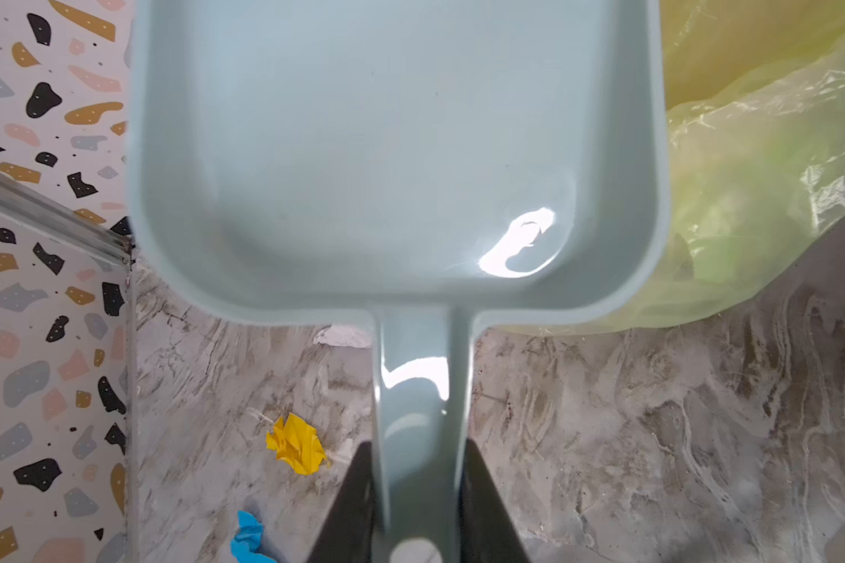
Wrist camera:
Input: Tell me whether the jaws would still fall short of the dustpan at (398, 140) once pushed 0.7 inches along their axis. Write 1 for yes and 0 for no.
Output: 1
